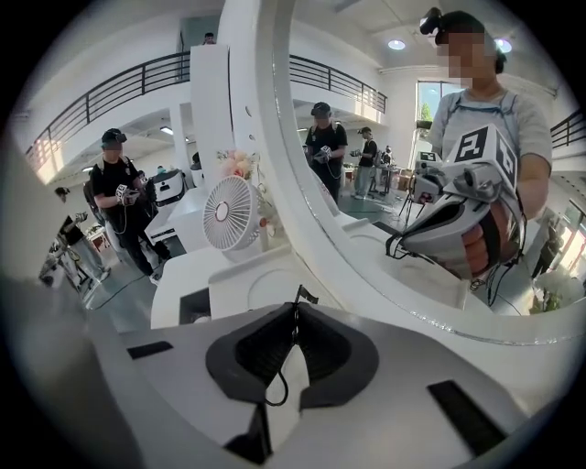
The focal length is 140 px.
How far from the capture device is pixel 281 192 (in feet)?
0.671

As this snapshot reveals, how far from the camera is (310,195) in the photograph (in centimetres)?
21.2

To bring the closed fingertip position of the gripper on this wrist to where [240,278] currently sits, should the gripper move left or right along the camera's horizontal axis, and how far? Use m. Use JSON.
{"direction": "left", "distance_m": 0.073}

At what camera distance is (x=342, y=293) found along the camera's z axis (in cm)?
14.3

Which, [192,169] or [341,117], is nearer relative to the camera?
[192,169]

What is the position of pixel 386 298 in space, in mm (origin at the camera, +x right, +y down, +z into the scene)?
(94, 64, 121)

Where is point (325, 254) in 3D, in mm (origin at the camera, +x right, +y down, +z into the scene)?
(39, 24, 179)

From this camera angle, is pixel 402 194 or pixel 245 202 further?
pixel 402 194

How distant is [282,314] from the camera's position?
9.4 centimetres

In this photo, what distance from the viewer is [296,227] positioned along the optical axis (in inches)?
7.92

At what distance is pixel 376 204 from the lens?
3.125m

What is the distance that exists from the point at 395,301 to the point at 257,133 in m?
0.313

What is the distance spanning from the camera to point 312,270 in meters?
0.184

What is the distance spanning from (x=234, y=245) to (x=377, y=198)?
404.2cm

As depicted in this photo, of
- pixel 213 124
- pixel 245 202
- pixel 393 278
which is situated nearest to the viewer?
pixel 393 278

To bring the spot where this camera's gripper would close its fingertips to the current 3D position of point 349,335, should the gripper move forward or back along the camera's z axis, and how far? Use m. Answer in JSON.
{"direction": "back", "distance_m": 0.052}

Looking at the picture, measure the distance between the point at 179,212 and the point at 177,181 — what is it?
4.997 ft

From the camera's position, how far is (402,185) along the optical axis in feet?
10.811

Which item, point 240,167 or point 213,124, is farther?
point 213,124

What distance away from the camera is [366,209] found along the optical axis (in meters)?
2.908

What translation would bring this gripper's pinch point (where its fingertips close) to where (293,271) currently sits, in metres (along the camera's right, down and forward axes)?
(0.004, -0.003, 0.085)

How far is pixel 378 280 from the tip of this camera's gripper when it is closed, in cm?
10.7

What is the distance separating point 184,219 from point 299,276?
1103mm

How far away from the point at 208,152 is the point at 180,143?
244.4 cm

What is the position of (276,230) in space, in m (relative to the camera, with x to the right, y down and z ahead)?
(-0.042, -0.012, 0.295)

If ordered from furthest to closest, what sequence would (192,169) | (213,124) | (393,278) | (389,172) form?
(389,172), (192,169), (213,124), (393,278)

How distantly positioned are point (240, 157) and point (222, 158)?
3.22 inches
